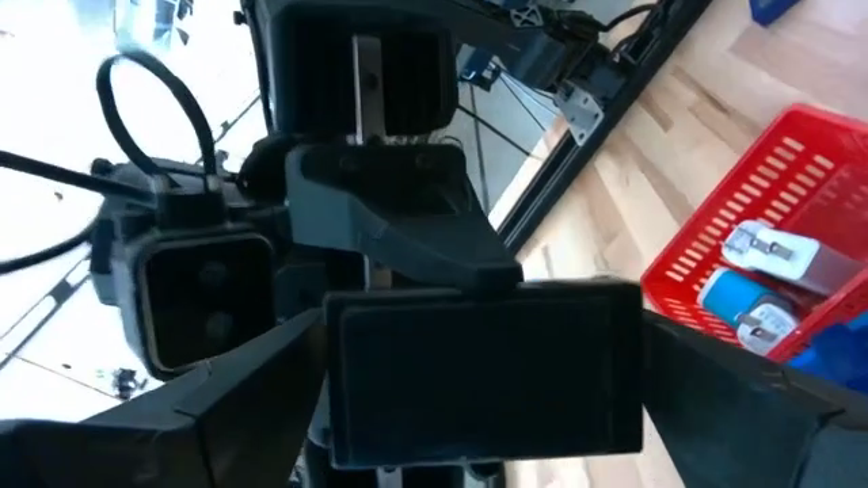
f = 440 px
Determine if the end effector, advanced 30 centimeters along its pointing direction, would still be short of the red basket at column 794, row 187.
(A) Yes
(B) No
(B)

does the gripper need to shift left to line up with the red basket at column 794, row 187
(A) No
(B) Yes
(A)

